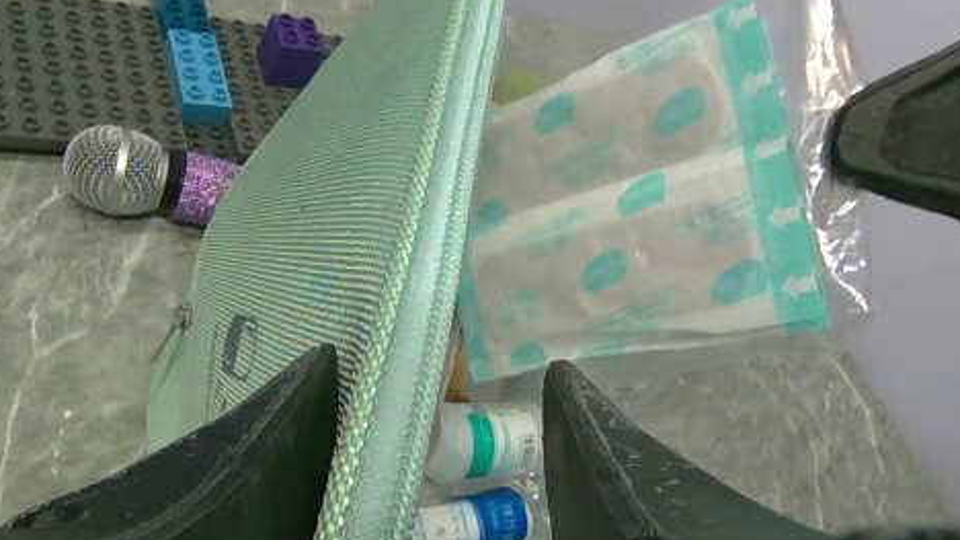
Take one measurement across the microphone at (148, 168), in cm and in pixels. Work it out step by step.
Actual size: about 4.2 cm
Opposite edges: (134, 214), (157, 144)
Size in the image = sqrt((157 - 134)^2 + (214 - 144)^2) = 74 px
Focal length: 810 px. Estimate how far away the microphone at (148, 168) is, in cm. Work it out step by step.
Depth = focal length * actual size / size in the image = 810 * 4.2 / 74 = 46.0 cm
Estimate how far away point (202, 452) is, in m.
0.096
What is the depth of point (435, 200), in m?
0.141
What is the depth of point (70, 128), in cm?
45.9
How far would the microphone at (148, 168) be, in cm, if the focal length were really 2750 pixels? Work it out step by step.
Depth = focal length * actual size / size in the image = 2750 * 4.2 / 74 = 156.1 cm
